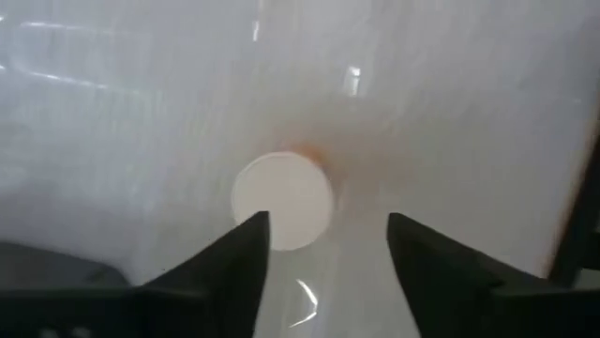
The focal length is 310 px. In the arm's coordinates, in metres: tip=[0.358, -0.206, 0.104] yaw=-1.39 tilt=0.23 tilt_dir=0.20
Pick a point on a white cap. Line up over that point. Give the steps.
White cap: at (282, 187)
Where the gripper would land: (324, 203)
Error right in the picture ≈ -0.020 m
Error up in the picture ≈ 0.008 m
Picture right, in the arm's axes = (cos(yaw), sin(yaw)) = (cos(-1.39), sin(-1.39)) = (0.180, -0.984)
Picture up, in the arm's axes = (-sin(yaw), cos(yaw)) = (0.984, 0.180)
Move = error right × picture right + error up × picture up = -0.020 × (0.180, -0.984) + 0.008 × (0.984, 0.180) = (0.004, 0.021) m
Goal = tip + move = (0.358, -0.206) + (0.004, 0.021) = (0.362, -0.185) m
Distance to move = √(0.004² + 0.021²) = 0.021 m
Already lined up (within 0.02 m)? 0.021 ≥ 0.02, so no
